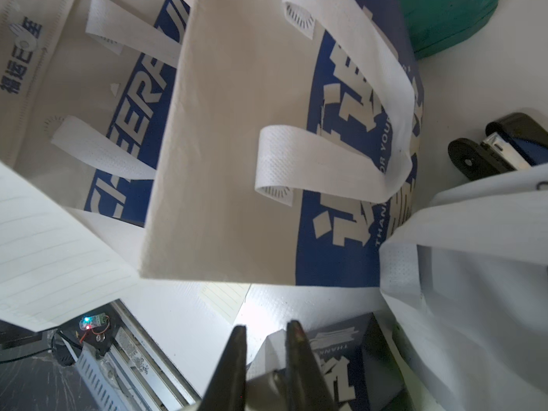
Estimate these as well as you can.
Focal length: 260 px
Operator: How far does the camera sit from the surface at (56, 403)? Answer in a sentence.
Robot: The depth of the surface at (56, 403) is 17.6 inches.
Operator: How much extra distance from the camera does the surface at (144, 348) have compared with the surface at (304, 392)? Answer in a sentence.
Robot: From the camera, the surface at (144, 348) is more distant than the surface at (304, 392) by 12.9 inches.
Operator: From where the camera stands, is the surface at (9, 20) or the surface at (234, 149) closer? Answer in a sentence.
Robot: Of the surface at (234, 149) and the surface at (9, 20), the one nearer the lens is the surface at (234, 149).
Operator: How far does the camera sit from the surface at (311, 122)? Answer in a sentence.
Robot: Judging by eye, the surface at (311, 122) is 5.4 inches from the camera.
